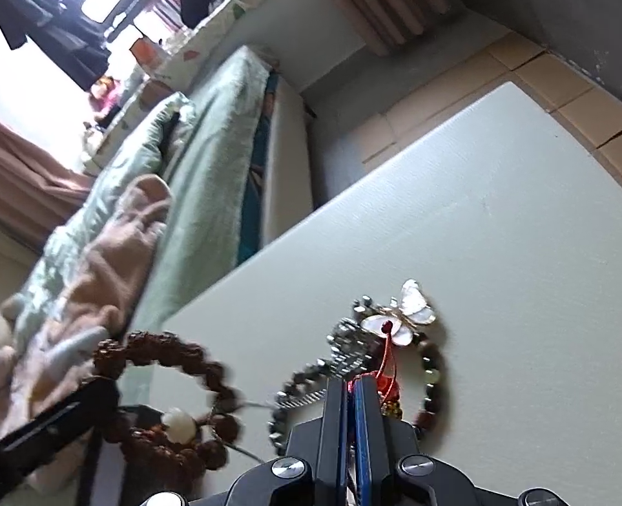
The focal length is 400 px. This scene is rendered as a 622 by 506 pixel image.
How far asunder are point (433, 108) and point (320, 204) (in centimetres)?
46.1

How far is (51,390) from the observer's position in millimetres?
441

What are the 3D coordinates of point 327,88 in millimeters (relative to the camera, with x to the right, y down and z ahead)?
(64, -744, 1698)

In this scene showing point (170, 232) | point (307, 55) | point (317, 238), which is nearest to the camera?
point (317, 238)

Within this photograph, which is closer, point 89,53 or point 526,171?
point 526,171

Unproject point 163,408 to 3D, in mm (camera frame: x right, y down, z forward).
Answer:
(-147, 147, 348)

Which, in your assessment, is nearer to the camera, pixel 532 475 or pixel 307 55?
pixel 532 475

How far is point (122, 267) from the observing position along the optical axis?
58.6cm

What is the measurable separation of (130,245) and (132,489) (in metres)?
0.447

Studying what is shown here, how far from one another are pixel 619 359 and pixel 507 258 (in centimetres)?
8.1

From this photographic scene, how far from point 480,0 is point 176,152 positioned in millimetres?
1168

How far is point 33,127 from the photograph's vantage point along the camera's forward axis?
1.815 metres

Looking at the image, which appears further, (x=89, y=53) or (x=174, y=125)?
(x=89, y=53)

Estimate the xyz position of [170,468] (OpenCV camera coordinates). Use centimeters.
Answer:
(-6.6, 9.5, 15.3)

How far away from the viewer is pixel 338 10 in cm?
145.3

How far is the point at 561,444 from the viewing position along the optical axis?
0.120 metres

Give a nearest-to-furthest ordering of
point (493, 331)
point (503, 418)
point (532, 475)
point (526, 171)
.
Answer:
point (532, 475) < point (503, 418) < point (493, 331) < point (526, 171)

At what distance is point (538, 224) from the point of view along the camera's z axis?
0.182 m

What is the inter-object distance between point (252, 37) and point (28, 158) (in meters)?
1.358

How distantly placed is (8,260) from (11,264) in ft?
0.130

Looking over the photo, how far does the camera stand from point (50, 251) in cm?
126.3

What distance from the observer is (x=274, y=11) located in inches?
56.93

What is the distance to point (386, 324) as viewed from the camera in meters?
0.211
